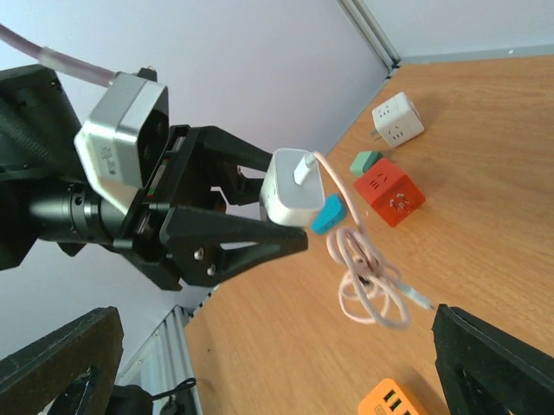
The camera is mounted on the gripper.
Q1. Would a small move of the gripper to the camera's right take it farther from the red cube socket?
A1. No

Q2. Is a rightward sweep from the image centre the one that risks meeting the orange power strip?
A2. Yes

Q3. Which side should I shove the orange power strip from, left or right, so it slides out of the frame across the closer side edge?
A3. Left

